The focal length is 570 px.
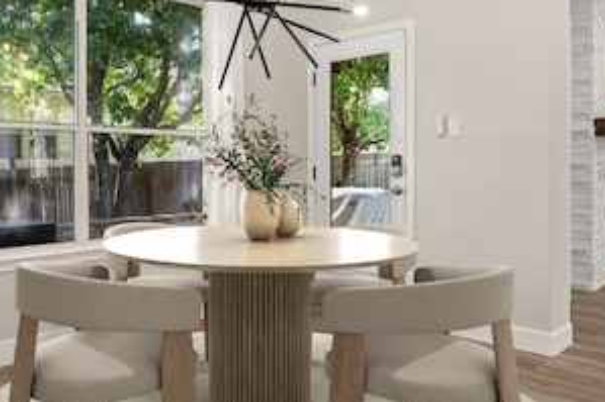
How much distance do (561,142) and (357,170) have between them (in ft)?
4.69

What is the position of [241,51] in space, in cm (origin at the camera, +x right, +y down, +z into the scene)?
(-48, -114, 428)

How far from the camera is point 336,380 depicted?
5.75 feet

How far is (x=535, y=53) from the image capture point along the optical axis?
3494 millimetres

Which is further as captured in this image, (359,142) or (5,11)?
(359,142)

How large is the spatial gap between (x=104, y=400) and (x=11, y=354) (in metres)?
1.80

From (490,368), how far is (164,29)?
10.6 feet

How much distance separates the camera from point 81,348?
6.02ft

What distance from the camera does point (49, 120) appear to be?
3.34 meters

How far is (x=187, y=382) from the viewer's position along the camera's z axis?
1.74m

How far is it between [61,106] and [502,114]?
2723 mm

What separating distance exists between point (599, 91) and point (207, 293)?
14.5ft

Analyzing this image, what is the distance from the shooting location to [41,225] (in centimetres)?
336

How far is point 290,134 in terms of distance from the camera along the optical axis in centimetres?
475

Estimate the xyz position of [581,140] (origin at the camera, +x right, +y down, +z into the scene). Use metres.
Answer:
(2.40, -0.55, 5.29)

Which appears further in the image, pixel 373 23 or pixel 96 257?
pixel 373 23

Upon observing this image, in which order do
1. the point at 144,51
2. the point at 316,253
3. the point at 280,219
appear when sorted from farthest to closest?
the point at 144,51, the point at 280,219, the point at 316,253

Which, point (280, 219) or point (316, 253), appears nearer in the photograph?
point (316, 253)

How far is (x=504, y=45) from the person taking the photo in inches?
143

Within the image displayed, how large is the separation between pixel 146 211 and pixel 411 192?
6.11 ft

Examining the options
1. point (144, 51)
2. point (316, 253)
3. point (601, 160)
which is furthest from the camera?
point (601, 160)

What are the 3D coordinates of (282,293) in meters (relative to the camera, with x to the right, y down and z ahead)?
(-0.09, 0.35, 2.23)

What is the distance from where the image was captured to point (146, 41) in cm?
392
